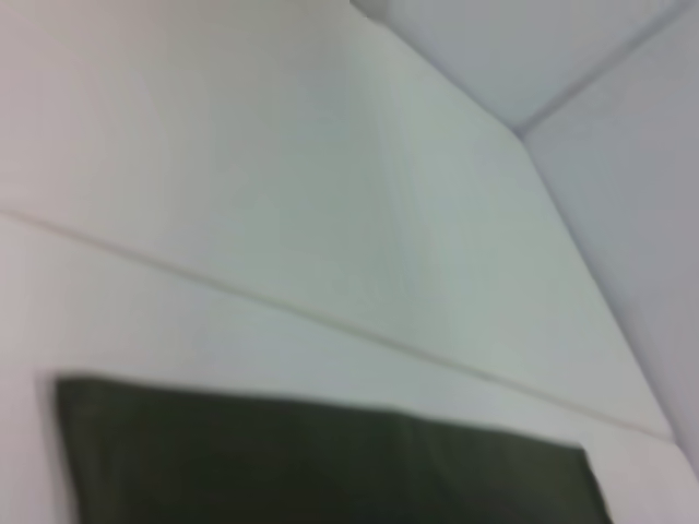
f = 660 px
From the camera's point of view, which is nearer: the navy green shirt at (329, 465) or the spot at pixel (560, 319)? The navy green shirt at (329, 465), by the look of it.
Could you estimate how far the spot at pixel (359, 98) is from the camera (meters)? The spot at pixel (359, 98) sits about 0.74 meters away.
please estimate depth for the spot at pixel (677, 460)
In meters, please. Estimated at 0.85 meters.
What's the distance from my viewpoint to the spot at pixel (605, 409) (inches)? It's roughly 30 inches from the lens.
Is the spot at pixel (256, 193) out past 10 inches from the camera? yes
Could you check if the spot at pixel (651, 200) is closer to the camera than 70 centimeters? no
